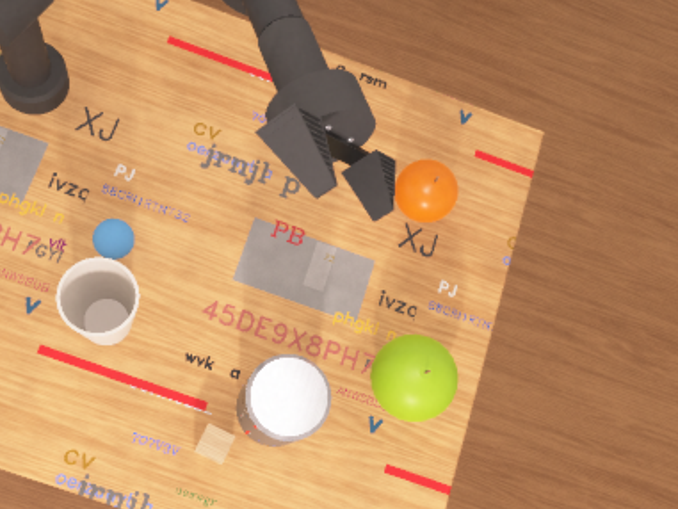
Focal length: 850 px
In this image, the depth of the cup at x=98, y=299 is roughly 31.8 in.
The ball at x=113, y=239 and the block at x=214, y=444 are 8.4 in apart.
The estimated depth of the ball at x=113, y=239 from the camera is 31.1 in.
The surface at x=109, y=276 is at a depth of 29.5 in.
